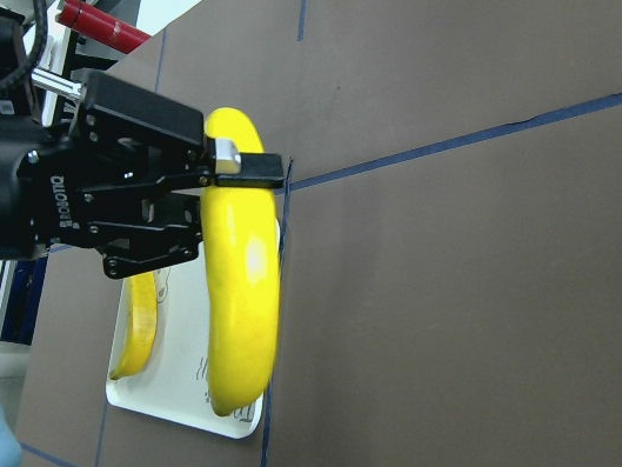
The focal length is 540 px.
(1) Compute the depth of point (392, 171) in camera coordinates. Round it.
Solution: Roughly 55 cm.
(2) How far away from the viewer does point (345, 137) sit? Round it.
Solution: Roughly 62 cm.
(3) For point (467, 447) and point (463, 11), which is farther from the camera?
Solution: Point (463, 11).
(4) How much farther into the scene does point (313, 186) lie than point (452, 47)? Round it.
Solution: Roughly 11 cm.
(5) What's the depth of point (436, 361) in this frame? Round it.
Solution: Roughly 47 cm.
